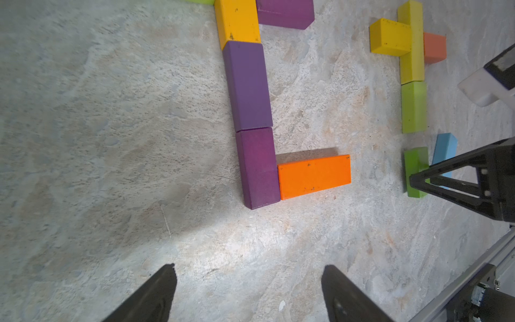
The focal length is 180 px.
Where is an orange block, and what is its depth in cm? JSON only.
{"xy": [312, 176], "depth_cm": 16.3}
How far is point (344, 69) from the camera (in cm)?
19.3
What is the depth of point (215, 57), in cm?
13.7
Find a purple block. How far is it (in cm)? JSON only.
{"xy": [254, 141], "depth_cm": 13.9}
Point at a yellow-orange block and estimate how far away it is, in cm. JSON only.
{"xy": [390, 34], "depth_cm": 20.3}
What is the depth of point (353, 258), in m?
0.212
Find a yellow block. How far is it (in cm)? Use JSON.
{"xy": [236, 12], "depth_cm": 12.8}
